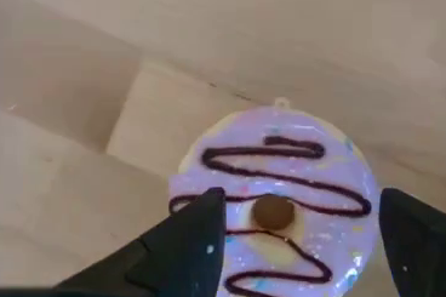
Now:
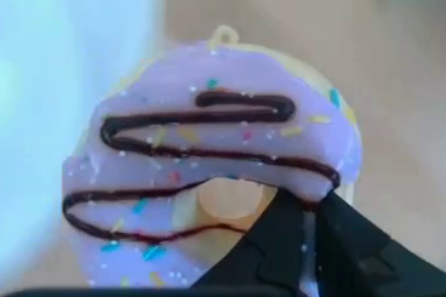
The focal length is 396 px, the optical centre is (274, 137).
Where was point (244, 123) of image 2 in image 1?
moved
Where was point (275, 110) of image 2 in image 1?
moved
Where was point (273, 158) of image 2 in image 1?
moved
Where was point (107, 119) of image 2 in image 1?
moved
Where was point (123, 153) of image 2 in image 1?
moved
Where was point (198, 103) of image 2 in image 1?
moved
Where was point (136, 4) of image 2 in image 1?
out of view
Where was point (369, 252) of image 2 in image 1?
on the gripper
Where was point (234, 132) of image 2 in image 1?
moved
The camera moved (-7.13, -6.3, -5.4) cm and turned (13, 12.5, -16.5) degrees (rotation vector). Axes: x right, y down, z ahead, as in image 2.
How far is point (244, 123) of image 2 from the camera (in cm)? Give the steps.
Match in image 1: it moved, so can't triangulate
Estimated depth ≈ 9.3 cm
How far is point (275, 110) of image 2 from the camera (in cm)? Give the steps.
Match in image 1: it moved, so can't triangulate
Estimated depth ≈ 9.3 cm
